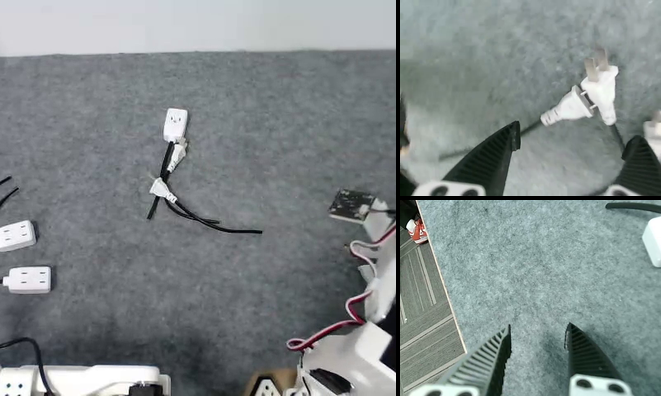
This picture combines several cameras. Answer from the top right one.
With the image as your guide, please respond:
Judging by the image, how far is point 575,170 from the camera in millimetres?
182

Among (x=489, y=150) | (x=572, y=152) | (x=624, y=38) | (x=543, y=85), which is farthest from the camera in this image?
(x=572, y=152)

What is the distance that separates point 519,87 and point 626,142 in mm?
104

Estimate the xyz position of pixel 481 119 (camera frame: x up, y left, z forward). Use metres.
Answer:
(-0.020, 0.049, 0.172)

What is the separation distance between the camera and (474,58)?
0.149m

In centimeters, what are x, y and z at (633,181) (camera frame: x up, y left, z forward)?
(-3.6, -4.3, 8.0)

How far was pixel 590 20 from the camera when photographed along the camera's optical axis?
12.8cm

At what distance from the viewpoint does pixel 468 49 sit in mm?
147

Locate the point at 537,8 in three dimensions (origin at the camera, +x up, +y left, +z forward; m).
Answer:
(0.063, -0.002, 0.129)

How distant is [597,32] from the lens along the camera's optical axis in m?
0.130

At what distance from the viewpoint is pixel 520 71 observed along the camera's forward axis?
0.487 ft

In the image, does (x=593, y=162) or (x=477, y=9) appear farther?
(x=593, y=162)

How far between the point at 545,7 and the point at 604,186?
0.570ft

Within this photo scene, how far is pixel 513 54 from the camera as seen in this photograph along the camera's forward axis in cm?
14.4

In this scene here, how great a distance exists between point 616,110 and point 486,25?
0.401 feet

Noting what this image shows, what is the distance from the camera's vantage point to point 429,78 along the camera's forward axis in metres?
0.161

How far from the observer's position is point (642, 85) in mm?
140

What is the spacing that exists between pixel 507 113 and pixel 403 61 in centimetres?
10.0

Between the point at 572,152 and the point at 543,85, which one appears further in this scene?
the point at 572,152

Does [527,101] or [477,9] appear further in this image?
[527,101]

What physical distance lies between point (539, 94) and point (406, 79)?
120mm

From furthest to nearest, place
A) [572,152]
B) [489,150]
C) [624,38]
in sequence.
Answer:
[572,152] > [624,38] > [489,150]

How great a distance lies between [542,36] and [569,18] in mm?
22
